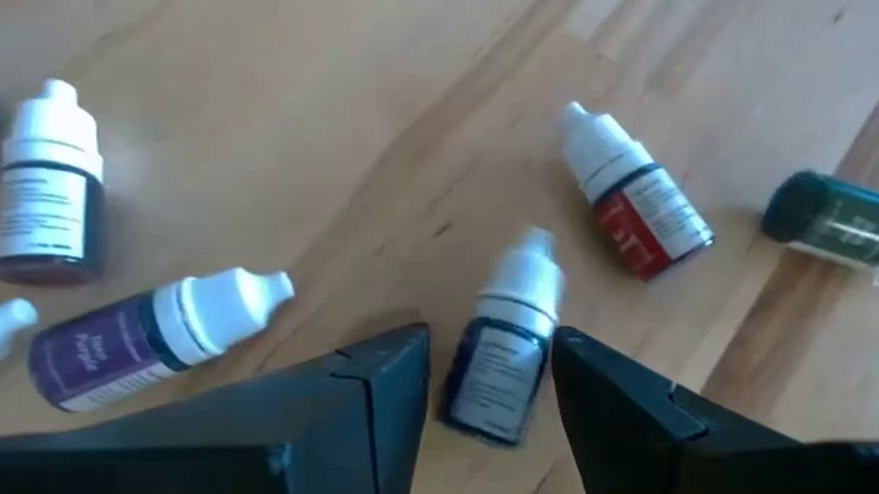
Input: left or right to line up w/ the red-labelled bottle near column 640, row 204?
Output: right
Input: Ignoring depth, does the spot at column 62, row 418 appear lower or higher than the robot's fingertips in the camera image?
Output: lower
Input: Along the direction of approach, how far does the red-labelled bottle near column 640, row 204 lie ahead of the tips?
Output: around 0.9 centimeters
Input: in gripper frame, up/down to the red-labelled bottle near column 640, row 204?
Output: up by 3.1 centimeters
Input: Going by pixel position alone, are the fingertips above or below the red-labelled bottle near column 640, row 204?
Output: below
